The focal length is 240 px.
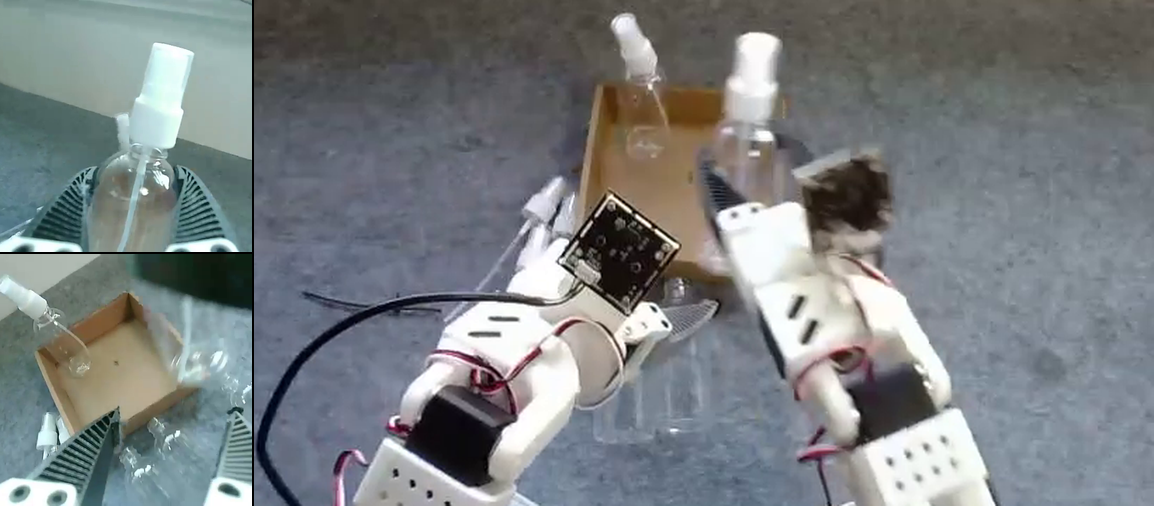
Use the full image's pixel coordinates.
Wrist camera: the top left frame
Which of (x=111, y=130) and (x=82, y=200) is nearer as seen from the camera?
(x=82, y=200)

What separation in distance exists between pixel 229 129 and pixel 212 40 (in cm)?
16.2

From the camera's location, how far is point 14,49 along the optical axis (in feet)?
1.930

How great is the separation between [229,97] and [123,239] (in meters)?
0.363

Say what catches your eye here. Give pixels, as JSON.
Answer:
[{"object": "clear bottle", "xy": [132, 209]}]

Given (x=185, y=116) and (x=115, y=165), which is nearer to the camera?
(x=115, y=165)

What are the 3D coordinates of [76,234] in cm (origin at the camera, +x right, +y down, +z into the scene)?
(-1.7, 3.8, 8.5)

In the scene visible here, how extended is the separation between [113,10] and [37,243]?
432 mm

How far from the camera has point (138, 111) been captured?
0.100 metres

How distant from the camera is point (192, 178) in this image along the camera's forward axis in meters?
0.108

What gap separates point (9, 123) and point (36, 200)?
0.737ft

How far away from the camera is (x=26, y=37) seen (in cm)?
55.7

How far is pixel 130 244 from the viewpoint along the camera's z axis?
10.6 centimetres

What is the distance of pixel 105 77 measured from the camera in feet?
1.661

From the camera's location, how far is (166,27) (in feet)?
1.316

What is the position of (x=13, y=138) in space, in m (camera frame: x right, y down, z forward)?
(-0.211, 0.023, 0.465)

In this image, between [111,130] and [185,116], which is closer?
[185,116]

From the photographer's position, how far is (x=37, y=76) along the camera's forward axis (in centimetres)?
59.6
